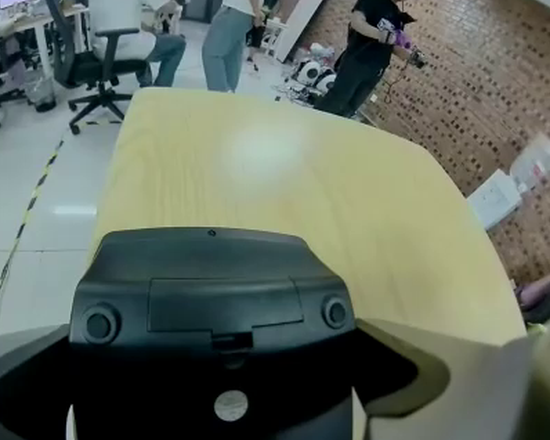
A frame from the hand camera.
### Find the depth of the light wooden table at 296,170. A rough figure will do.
23 cm

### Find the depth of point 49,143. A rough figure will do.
85 cm

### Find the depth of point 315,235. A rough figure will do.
18 cm

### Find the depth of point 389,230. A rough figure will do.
23 cm

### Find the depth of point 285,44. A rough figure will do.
384 cm

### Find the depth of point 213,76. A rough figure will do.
145 cm

